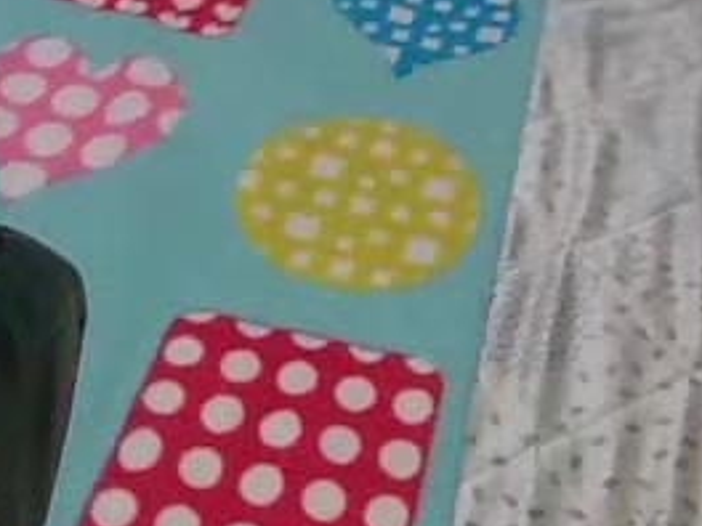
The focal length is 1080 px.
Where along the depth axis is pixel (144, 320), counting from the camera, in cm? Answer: 51.8 cm, roughly.
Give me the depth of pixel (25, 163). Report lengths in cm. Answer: Around 57.8 cm.
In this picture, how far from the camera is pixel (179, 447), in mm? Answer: Roughly 472 mm.
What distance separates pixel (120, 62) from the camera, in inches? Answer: 25.1 in.
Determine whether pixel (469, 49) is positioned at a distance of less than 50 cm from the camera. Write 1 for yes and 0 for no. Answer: 0
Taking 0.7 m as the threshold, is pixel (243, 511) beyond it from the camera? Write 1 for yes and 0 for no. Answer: 0
